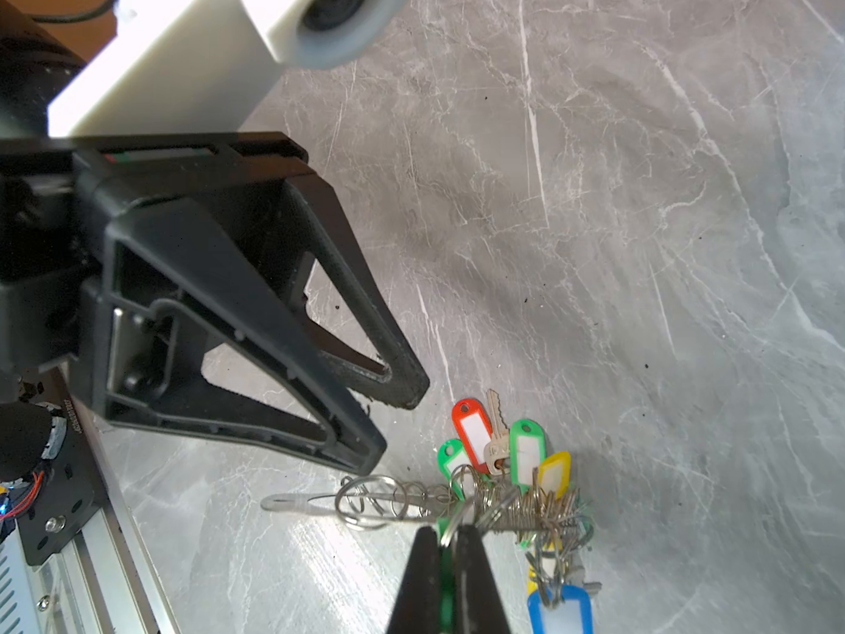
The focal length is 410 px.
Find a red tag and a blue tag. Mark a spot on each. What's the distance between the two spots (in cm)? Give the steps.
Red tag: pixel (472, 424), depth: about 27.8 cm
Blue tag: pixel (561, 626), depth: about 21.7 cm
Difference in the image plane: about 9.6 cm
Depth difference = 27.8 - 21.7 = 6.1 cm
Total distance = sqrt(difference in the image plane^2 + depth difference^2) = sqrt(9.6^2 + 6.1^2) = 11.4 cm
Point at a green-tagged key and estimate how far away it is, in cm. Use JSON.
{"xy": [529, 444], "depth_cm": 26.2}
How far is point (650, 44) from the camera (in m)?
0.375
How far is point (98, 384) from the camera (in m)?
0.109
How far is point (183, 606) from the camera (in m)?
0.285
